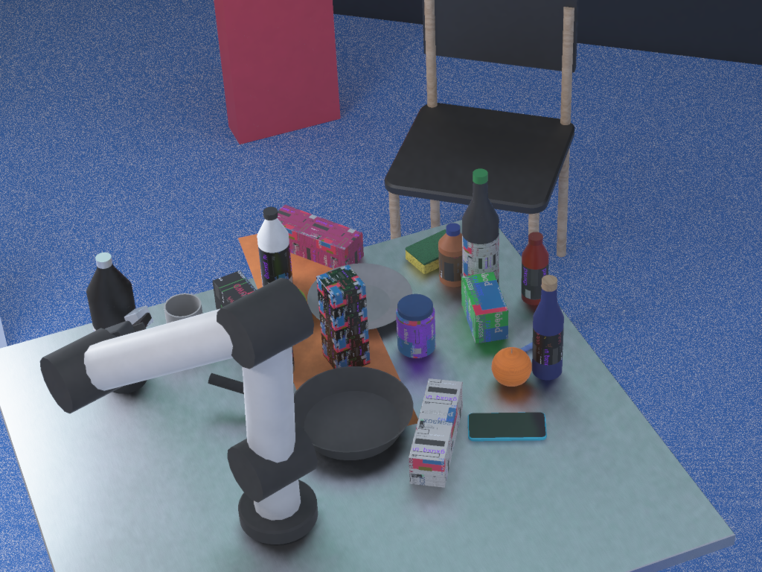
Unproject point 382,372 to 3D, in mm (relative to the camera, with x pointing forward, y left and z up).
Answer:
(3323, -2, -170)

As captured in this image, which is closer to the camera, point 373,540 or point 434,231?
point 373,540

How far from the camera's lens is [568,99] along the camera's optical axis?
4591mm

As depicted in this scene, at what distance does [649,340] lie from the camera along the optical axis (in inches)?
182.35

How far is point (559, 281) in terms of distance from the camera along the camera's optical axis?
190.84 inches

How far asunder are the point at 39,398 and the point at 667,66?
9.886 feet

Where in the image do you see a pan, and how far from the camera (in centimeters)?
[347, 410], 330.1 centimeters

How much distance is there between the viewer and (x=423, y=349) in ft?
11.149

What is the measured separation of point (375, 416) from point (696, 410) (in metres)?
1.402

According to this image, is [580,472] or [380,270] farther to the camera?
[380,270]

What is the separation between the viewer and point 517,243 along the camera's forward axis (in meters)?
4.990

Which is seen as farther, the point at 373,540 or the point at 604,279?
the point at 604,279

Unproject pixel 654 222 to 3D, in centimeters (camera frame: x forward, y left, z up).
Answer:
(504.3, -81.4, 18.9)

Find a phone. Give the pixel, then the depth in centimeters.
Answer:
(507, 426), 324.3 centimeters

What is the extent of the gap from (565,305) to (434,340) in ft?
4.633

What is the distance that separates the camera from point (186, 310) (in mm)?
3491

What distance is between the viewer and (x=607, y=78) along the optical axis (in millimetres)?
5666

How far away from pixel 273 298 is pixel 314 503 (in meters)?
0.502

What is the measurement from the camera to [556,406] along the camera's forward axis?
329.2 centimetres
